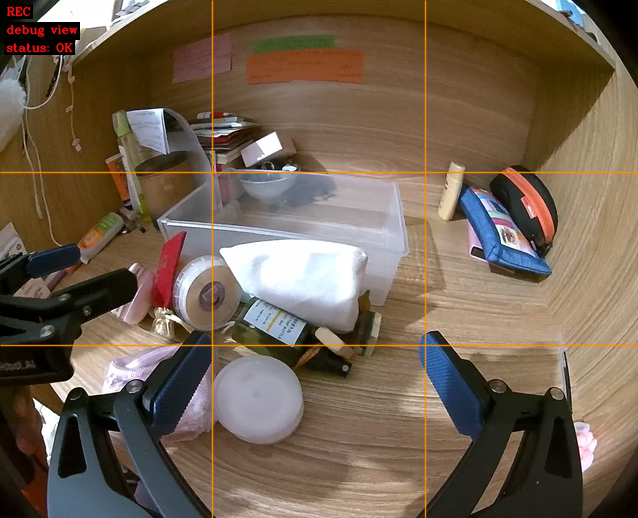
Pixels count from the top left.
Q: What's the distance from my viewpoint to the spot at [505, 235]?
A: 24.5 cm
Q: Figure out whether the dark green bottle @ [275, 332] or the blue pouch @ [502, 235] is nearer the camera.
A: The dark green bottle
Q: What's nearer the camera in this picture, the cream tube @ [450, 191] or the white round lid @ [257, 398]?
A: The white round lid
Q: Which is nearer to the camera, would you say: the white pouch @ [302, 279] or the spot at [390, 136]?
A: The white pouch @ [302, 279]
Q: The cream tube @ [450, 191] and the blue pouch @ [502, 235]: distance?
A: 13.1 cm
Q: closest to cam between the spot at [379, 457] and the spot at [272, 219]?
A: The spot at [379, 457]
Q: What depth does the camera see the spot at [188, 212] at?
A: 27.2 cm
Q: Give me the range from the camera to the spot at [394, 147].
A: 37.3 cm
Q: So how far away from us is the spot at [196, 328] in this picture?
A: 19.1 cm
